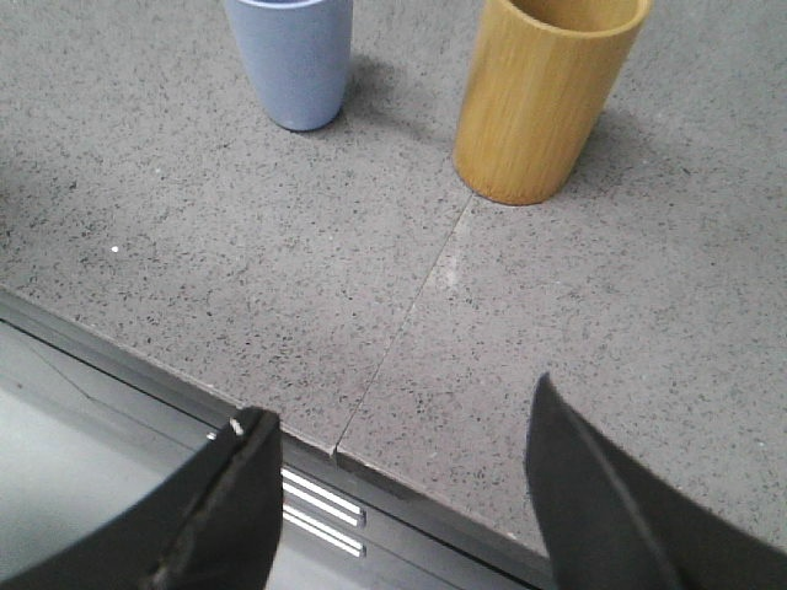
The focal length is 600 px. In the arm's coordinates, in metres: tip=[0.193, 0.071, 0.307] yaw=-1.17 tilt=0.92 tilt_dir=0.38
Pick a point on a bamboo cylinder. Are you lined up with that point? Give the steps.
Bamboo cylinder: pixel (550, 55)
Going straight down, the gripper lands at: (393, 574)
Error right in the image ≈ 0.078 m
Error up in the image ≈ 0.214 m
Image right, in the arm's axes = (cos(yaw), sin(yaw)) = (cos(-1.17), sin(-1.17)) = (0.390, -0.921)
Image up, in the arm's axes = (-sin(yaw), cos(yaw)) = (0.921, 0.390)
Move = error right × image right + error up × image up = 0.078 × (0.390, -0.921) + 0.214 × (0.921, 0.390) = (0.228, 0.012) m
Goal = tip + move = (0.193, 0.071) + (0.228, 0.012) = (0.421, 0.083) m
Distance to move = √(0.228² + 0.012²) = 0.228 m
Lined up (within 0.02 m)? 0.228 ≥ 0.02, so no
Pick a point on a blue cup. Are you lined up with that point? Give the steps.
Blue cup: pixel (293, 42)
Going straight down, the gripper lands at: (393, 574)
Error right in the image ≈ -0.054 m
Error up in the image ≈ 0.262 m
Image right, in the arm's axes = (cos(yaw), sin(yaw)) = (cos(-1.17), sin(-1.17)) = (0.390, -0.921)
Image up, in the arm's axes = (-sin(yaw), cos(yaw)) = (0.921, 0.390)
Move = error right × image right + error up × image up = -0.054 × (0.390, -0.921) + 0.262 × (0.921, 0.390) = (0.220, 0.152) m
Goal = tip + move = (0.193, 0.071) + (0.220, 0.152) = (0.413, 0.223) m
Distance to move = √(0.220² + 0.152²) = 0.267 m
Lined up (within 0.02 m)? 0.267 ≥ 0.02, so no
